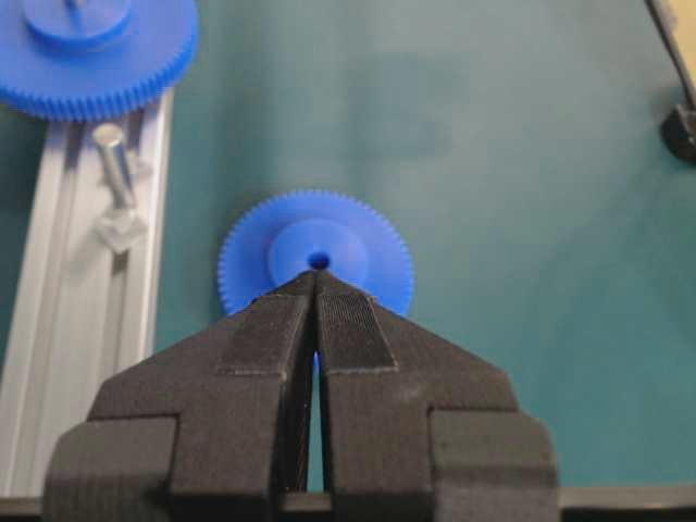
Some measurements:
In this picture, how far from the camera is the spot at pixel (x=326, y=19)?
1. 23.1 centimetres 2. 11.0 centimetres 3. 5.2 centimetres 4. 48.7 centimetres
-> 4
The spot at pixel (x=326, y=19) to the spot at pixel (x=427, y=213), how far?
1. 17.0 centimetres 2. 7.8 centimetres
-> 1
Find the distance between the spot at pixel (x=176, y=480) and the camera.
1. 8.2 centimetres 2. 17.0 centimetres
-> 1
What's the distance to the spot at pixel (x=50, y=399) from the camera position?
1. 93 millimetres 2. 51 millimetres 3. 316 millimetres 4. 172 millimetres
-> 3
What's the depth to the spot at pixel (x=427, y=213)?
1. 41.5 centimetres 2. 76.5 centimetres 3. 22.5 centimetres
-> 1
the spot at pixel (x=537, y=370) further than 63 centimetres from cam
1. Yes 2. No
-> 2
